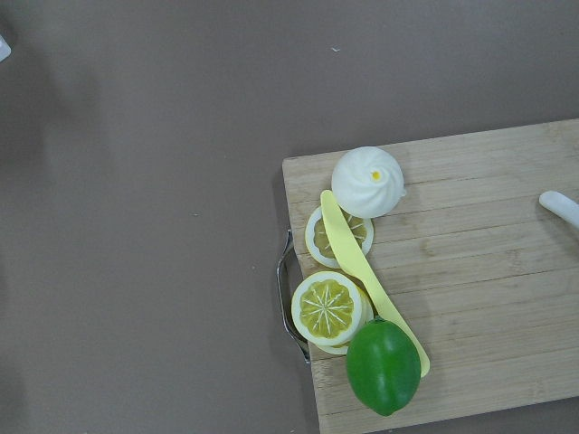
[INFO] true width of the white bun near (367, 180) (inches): 2.3
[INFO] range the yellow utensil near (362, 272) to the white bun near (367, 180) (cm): 7.8
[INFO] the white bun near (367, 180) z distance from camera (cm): 33.0
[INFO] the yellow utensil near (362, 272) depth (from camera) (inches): 13.8
